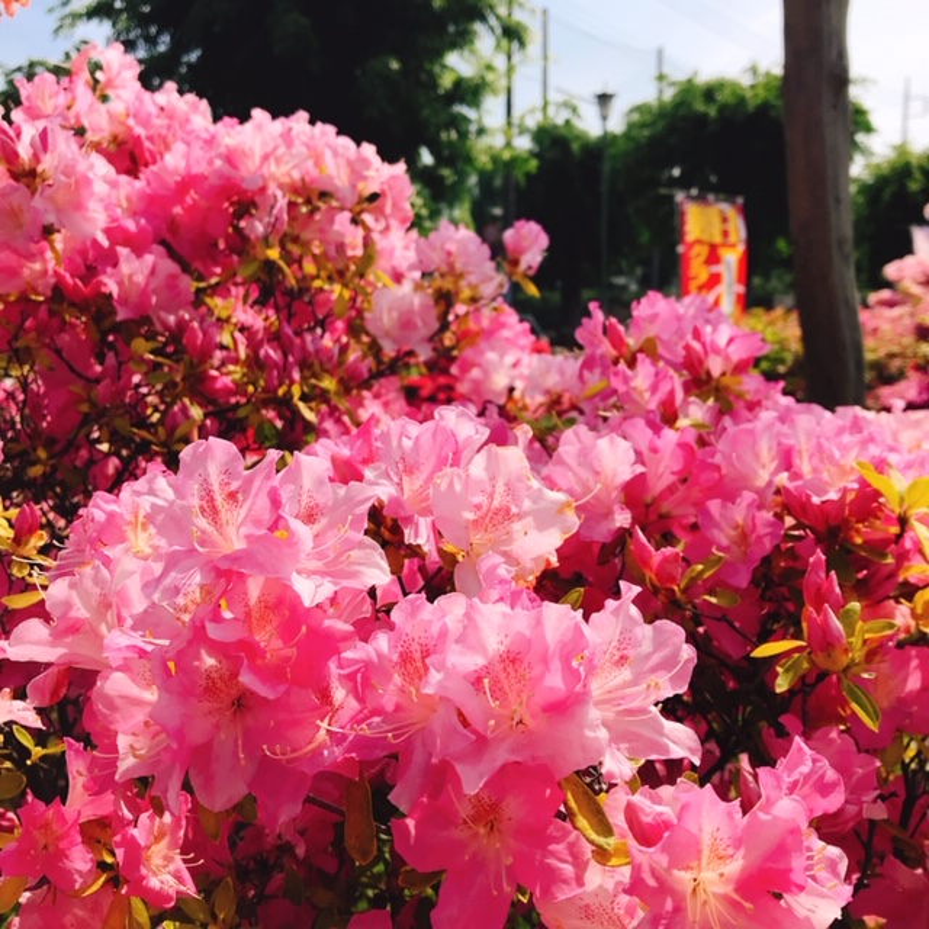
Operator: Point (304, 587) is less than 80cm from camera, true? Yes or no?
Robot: Yes
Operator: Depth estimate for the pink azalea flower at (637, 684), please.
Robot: Approximately 53.7cm
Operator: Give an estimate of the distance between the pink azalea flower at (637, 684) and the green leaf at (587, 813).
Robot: Approximately 4.8cm
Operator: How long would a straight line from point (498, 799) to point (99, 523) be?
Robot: Approximately 17.5cm
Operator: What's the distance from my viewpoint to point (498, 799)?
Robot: Approximately 53.1cm
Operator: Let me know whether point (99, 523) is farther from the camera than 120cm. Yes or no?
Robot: No
